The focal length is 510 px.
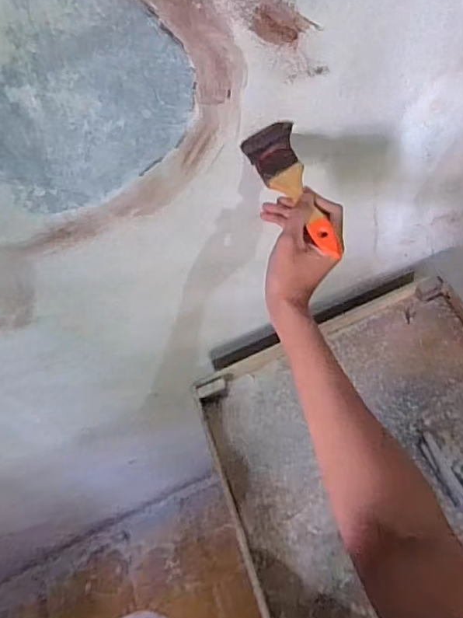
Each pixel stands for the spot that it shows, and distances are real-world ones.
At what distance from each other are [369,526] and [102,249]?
1.402 ft

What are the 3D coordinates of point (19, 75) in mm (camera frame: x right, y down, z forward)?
(-184, -210, 441)

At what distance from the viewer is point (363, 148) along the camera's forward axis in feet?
2.195

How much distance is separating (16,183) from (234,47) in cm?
26.4

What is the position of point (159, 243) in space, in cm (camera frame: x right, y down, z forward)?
(-9.1, -9.9, 70.2)

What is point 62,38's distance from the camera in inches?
16.63

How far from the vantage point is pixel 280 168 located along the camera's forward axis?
0.587m

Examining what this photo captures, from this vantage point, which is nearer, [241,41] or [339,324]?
[241,41]

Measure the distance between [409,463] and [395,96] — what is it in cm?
43.3

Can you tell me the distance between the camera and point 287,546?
87.8 cm

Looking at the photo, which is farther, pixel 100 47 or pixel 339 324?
pixel 339 324

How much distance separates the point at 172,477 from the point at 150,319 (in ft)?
2.788

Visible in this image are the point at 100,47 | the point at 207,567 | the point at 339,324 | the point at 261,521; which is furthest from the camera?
the point at 207,567

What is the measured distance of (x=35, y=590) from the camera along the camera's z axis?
1.577 metres

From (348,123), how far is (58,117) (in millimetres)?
351

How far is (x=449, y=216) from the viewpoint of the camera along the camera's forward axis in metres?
0.936

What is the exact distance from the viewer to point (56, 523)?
1.593m

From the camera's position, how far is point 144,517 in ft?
5.235

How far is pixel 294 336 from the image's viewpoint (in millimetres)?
540

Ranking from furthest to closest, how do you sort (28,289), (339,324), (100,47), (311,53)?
(339,324) > (28,289) > (311,53) > (100,47)

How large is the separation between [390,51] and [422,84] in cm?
9.0

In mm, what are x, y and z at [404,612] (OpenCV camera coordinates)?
(134, 213, 433)

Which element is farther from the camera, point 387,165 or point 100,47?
point 387,165
